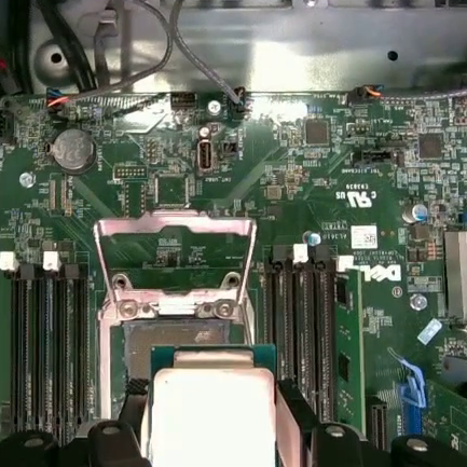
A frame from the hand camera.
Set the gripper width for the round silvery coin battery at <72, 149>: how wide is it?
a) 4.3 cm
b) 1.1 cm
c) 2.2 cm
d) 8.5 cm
c) 2.2 cm
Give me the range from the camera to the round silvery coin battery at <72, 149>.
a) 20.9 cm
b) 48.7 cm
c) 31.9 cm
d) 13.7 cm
a) 20.9 cm
